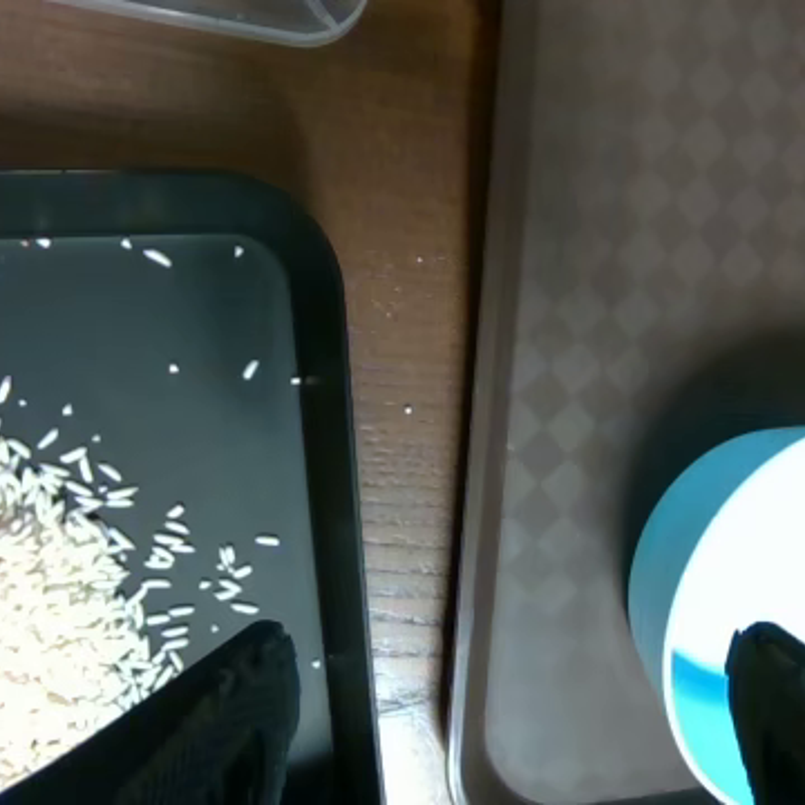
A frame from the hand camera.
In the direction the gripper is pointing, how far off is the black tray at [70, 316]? 0.094 metres
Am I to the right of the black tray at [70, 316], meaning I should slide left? Yes
